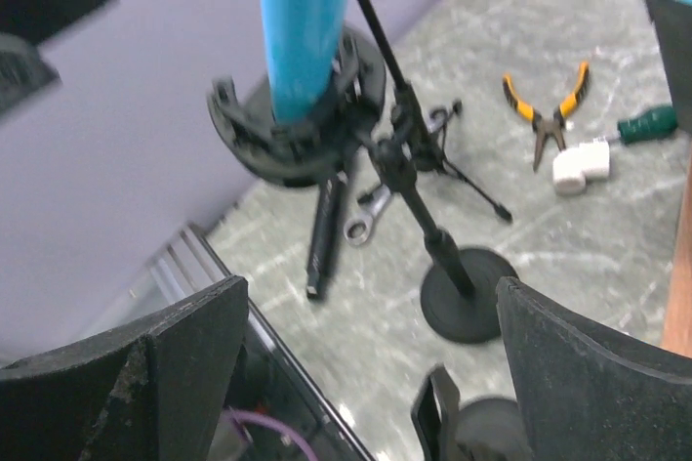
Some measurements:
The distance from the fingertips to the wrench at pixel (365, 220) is 404 millimeters.
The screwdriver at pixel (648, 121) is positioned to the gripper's right.
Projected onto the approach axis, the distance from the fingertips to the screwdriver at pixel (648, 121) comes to 305 millimeters.
